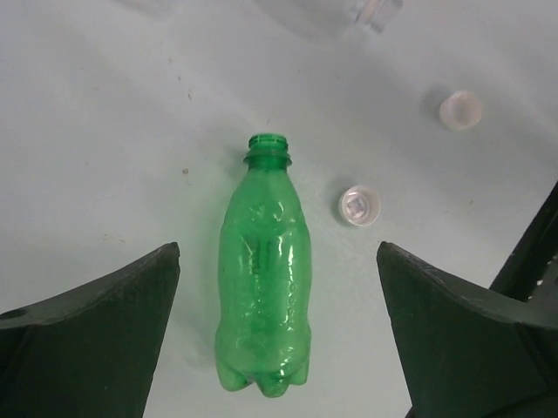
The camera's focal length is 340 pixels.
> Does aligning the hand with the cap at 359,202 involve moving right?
yes
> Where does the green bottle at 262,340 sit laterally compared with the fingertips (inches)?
left 0.4
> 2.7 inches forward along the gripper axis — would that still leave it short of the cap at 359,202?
yes
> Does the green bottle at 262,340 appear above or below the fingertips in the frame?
below
